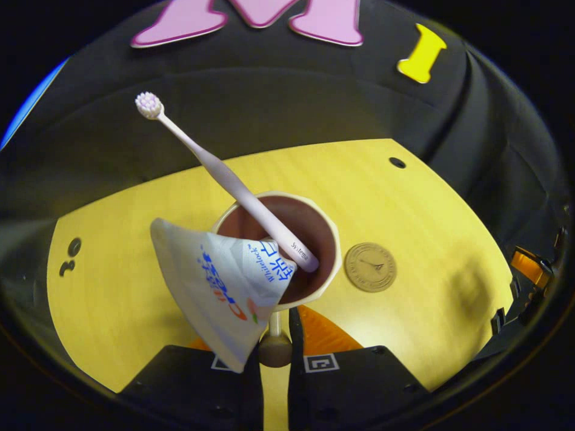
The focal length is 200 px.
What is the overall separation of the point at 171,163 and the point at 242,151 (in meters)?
0.14

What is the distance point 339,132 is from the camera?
42.7 cm

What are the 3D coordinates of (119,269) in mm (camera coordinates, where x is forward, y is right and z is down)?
(201, -255, 92)

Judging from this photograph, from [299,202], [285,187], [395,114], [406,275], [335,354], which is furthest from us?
[395,114]

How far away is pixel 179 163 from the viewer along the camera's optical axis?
31.9 cm

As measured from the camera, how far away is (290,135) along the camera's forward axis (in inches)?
15.01

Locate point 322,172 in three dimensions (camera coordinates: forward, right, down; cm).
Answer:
(37.0, 7.0, -9.7)

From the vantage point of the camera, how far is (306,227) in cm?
12.2

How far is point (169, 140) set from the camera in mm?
265

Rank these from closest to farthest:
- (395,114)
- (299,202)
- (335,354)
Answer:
(335,354), (299,202), (395,114)

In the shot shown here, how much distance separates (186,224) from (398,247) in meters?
0.34

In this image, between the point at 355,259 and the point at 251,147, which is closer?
the point at 355,259

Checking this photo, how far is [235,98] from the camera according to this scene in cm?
25.2

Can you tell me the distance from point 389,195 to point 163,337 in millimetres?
464

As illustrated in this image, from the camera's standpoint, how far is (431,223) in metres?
0.33

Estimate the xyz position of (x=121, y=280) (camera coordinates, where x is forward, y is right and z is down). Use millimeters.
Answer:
(191, -243, 108)

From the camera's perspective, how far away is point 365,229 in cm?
29.5

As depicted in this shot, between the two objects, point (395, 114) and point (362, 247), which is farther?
point (395, 114)

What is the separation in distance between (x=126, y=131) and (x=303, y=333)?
36.7 centimetres

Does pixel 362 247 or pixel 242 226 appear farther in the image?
pixel 362 247

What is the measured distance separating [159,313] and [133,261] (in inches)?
4.00

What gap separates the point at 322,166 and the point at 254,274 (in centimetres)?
34.4

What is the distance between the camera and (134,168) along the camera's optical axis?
0.27 meters
